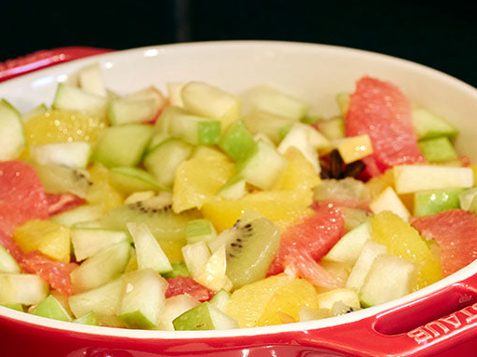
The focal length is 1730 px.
how long is the thing, the green apple cube seen at (x=430, y=178)
A rough figure will do.
3 centimeters
Quick check: width of the grapefruit segment seen at (x=383, y=124)? A rough figure will do.
3 centimeters
The grapefruit segment seen at (x=383, y=124) is how far from the camera? A rough figure will do.
71 centimeters
